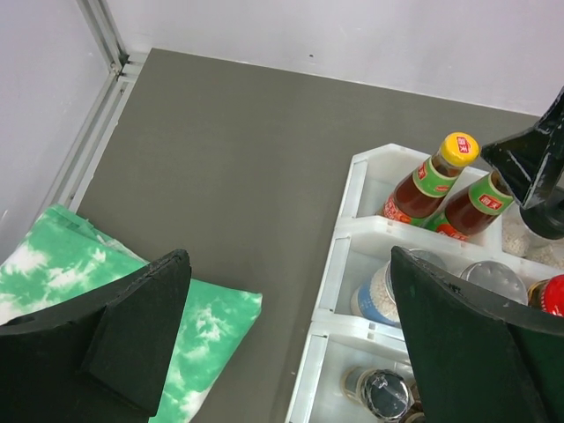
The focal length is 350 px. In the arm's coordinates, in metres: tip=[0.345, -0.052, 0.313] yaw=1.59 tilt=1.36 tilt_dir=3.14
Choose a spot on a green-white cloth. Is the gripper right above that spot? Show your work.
Green-white cloth: pixel (63, 259)
Going straight down, the gripper lands at: (263, 344)
Offset right in the picture ~ -0.230 m
Offset up in the picture ~ 0.077 m
Picture right, in the arm's axes = (cos(yaw), sin(yaw)) = (cos(1.59), sin(1.59)) = (-0.019, 1.000)
Picture up, in the arm's axes = (-sin(yaw), cos(yaw)) = (-1.000, -0.019)
Move = offset right * picture right + offset up * picture up = -0.230 * (-0.019, 1.000) + 0.077 * (-1.000, -0.019) = (-0.073, -0.231) m
Target = tip + move = (0.345, -0.052) + (-0.073, -0.231) = (0.272, -0.283) m
Length of the move = sqrt((-0.073)**2 + (-0.231)**2) = 0.242 m
Lined up (within 0.02 m)? 0.242 >= 0.02, so no
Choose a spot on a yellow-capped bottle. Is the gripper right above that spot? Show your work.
Yellow-capped bottle: pixel (416, 198)
Going straight down, the gripper lands at: (263, 344)
Offset right in the picture ~ 0.159 m
Offset up in the picture ~ 0.140 m
Picture right, in the arm's axes = (cos(yaw), sin(yaw)) = (cos(1.59), sin(1.59)) = (-0.019, 1.000)
Picture up, in the arm's axes = (-sin(yaw), cos(yaw)) = (-1.000, -0.019)
Move = offset right * picture right + offset up * picture up = 0.159 * (-0.019, 1.000) + 0.140 * (-1.000, -0.019) = (-0.143, 0.156) m
Target = tip + move = (0.345, -0.052) + (-0.143, 0.156) = (0.202, 0.104) m
Length of the move = sqrt((-0.143)**2 + 0.156**2) = 0.212 m
Lined up (within 0.02 m)? 0.212 >= 0.02, so no
